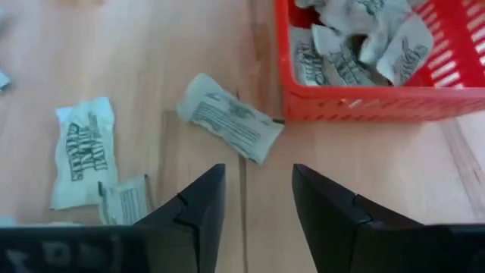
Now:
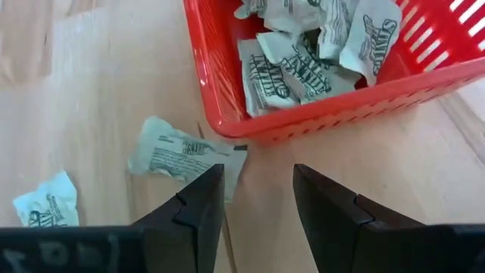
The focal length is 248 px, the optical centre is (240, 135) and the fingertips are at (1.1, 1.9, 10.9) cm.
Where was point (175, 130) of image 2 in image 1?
[222, 90]
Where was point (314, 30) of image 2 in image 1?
[360, 36]
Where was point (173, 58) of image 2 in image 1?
[227, 27]
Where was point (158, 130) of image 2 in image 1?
[207, 86]
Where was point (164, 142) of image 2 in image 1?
[211, 99]
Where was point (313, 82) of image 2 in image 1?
[348, 78]
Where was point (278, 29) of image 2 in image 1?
[331, 25]
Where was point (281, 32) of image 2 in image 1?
[332, 29]
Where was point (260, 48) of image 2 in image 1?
[311, 38]
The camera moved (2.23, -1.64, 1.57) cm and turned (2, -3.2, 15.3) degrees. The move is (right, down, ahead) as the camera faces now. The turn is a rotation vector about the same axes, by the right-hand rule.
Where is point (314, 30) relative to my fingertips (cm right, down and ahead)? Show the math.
Match in image 1: (360, 36)
Lens distortion: small
With the camera's turn undone = (360, 36) rotated by (-2, 3.2, -15.3) degrees = (345, 13)
Disparity in x = 345 - 314 = 31 px
Pixels from centre = 345 - 240 = 105 px
Depth = (focal length * move right - pixels from centre * move ahead) / disparity = (248 * 2.23 - 105 * 1.57) / 31 = (553.04 - 164.85) / 31 = 388.19 / 31 = 12.5 cm
Right of the camera = (x - centre x) * depth / focal length = (314 - 240) * 12.5 / 248 = 3.7 cm
Down from the camera = (y - centre y) * depth / focal length = (30 - 135) * 12.5 / 248 = -5.3 cm
Offset = (right, down, depth) - fingertips = (3.7, -5.3, 12.5) - (1.1, 1.9, 10.9) = (2.6, -7.2, 1.6) cm
Would closing now pinch that exact spot? no
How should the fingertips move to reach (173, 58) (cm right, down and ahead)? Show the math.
Match in image 1: (227, 27)
Lens distortion: small
With the camera's turn undone = (227, 27) rotated by (-2, 3.2, -15.3) degrees = (214, 43)
Disparity in x = 214 - 173 = 41 px
Pixels from centre = 214 - 240 = -26 px
Depth = (focal length * move right - pixels from centre * move ahead) / disparity = (248 * 2.23 - (-26) * 1.57) / 41 = (553.04 - (-40.82)) / 41 = 593.86 / 41 = 14.5 cm
Right of the camera = (x - centre x) * depth / focal length = (173 - 240) * 14.5 / 248 = -3.9 cm
Down from the camera = (y - centre y) * depth / focal length = (58 - 135) * 14.5 / 248 = -4.5 cm
Offset = (right, down, depth) - fingertips = (-3.9, -4.5, 14.5) - (1.1, 1.9, 10.9) = (-5.0, -6.4, 3.6) cm
Would closing now pinch that exact spot? no
